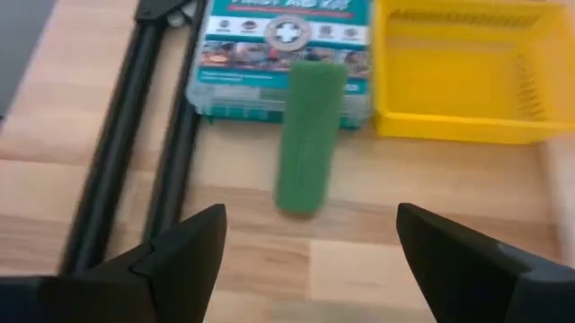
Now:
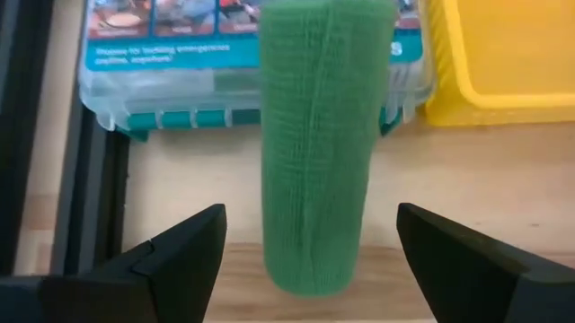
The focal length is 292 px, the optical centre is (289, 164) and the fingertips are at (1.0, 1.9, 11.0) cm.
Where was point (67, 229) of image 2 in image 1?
[162, 176]
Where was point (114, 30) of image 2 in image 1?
[213, 63]
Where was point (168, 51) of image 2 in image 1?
[239, 76]
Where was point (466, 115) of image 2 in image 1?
[390, 126]
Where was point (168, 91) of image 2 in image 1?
[235, 96]
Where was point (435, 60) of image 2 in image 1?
[375, 95]
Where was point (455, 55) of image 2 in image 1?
[382, 92]
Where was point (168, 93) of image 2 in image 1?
[235, 98]
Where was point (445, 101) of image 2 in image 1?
[378, 116]
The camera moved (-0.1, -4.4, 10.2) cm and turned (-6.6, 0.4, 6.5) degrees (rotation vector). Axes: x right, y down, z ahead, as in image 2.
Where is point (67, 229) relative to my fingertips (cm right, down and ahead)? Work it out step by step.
Same point in image 1: (162, 176)
Lens distortion: small
With the camera's turn undone = (162, 176) rotated by (6.6, -0.4, -6.5) degrees = (160, 157)
Parallax in x = 160 − 67 = 93 px
Pixels from centre = 160 − 289 = -129 px
Depth = (focal length × move right − pixels from centre × move ahead) / parallax = (292 × (-0.1) − (-129) × 10.2) / 93 = (-29.2 − (-1315.8)) / 93 = 1286.6 / 93 = 13.8 cm
Right of the camera ≈ -10.6 cm
Down from the camera ≈ 3.2 cm
From the fingertips = (right, down, depth) − fingertips = (-10.6, 3.2, 13.8) − (1.0, 1.9, 11.0) = (-11.6, 1.3, 2.8) cm
Between the fingers? no
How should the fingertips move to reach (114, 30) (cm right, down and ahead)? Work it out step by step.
Same point in image 1: (213, 63)
Lens distortion: small
With the camera's turn undone = (213, 63) rotated by (6.6, -0.4, -6.5) degrees = (194, 33)
Parallax in x = 194 − 114 = 80 px
Pixels from centre = 194 − 289 = -95 px
Depth = (focal length × move right − pixels from centre × move ahead) / parallax = (292 × (-0.1) − (-95) × 10.2) / 80 = (-29.2 − (-969)) / 80 = 939.8 / 80 = 11.7 cm
Right of the camera ≈ -7.1 cm
Down from the camera ≈ -5.5 cm
From the fingertips = (right, down, depth) − fingertips = (-7.1, -5.5, 11.7) − (1.0, 1.9, 11.0) = (-8.1, -7.4, 0.7) cm
Between the fingers? no
